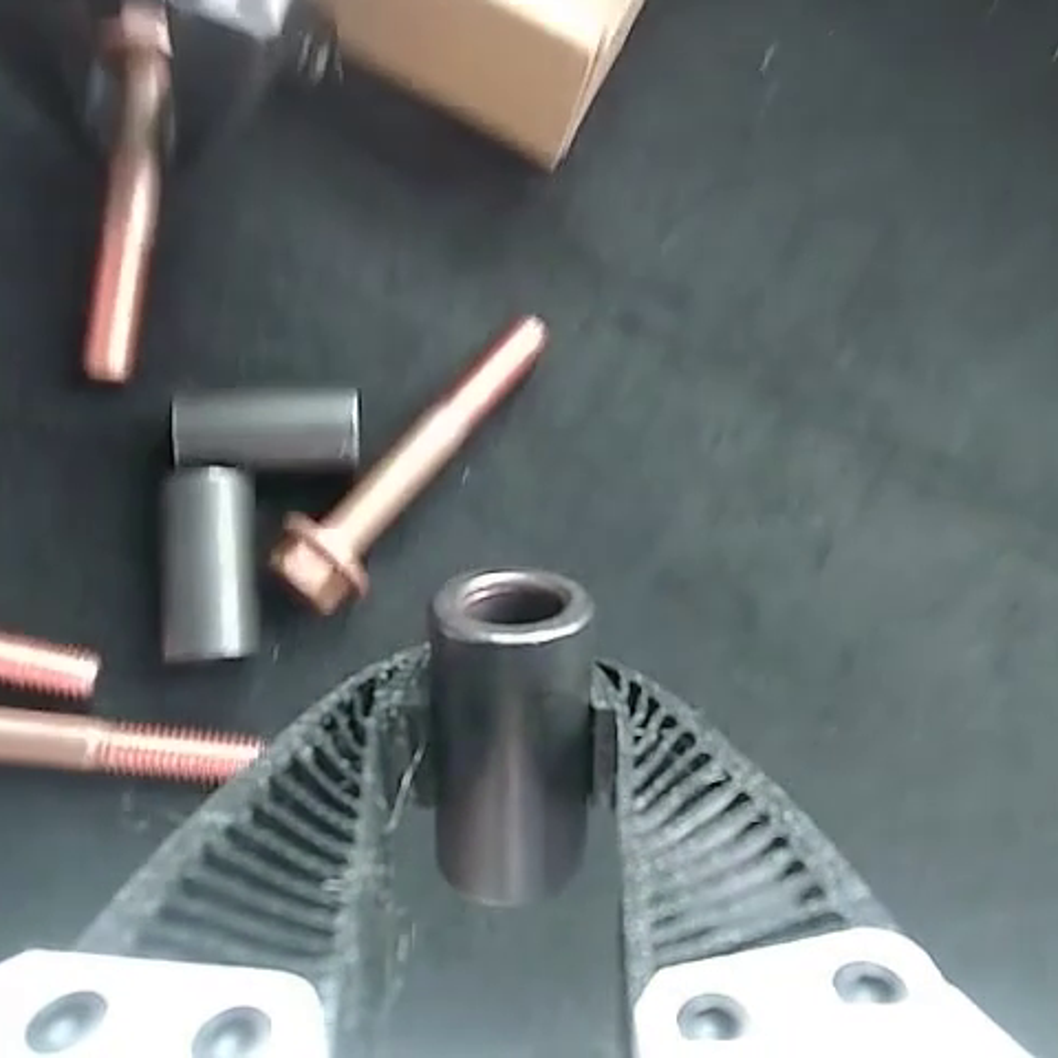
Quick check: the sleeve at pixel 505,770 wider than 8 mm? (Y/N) Y
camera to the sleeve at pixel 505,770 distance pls Roughly 11.5 cm.
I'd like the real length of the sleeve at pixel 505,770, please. About 4.1 cm.
